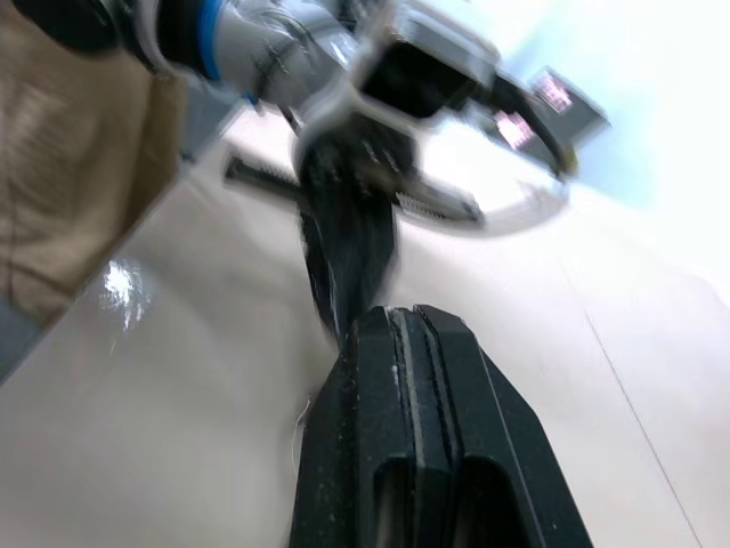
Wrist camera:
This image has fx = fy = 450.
The distance between the lens and the point at 92,280 is 23.7 cm.
The distance separating the point at 92,280 and the point at 314,30 is roughly 17.7 cm.
Of the two, the point at 224,211 and the point at 281,50, the one nearest the camera is the point at 281,50.
